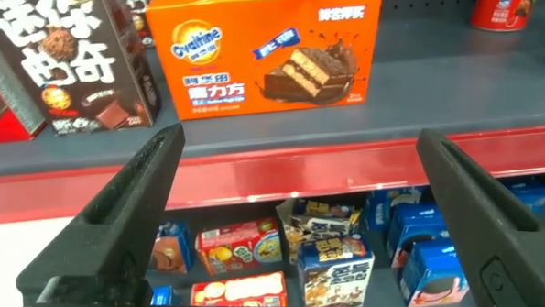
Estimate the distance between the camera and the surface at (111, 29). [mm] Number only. 221
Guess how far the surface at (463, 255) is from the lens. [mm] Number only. 93
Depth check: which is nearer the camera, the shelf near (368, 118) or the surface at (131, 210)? surface at (131, 210)
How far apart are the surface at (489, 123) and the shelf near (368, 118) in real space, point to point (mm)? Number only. 100
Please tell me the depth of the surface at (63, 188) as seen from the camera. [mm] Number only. 239
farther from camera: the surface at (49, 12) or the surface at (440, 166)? surface at (49, 12)
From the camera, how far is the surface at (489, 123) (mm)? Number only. 248
